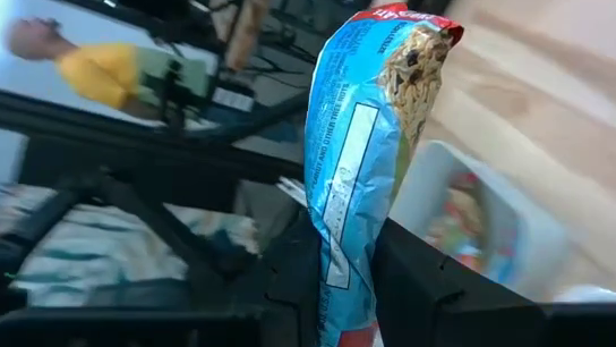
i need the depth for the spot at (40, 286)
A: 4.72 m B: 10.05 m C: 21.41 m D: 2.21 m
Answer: D: 2.21 m
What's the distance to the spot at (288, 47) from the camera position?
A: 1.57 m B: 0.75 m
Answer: A: 1.57 m
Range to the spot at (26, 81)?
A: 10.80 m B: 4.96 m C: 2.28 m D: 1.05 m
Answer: C: 2.28 m
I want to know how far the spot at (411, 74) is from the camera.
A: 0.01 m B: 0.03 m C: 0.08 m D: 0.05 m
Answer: C: 0.08 m
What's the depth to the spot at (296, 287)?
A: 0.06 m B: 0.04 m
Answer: A: 0.06 m
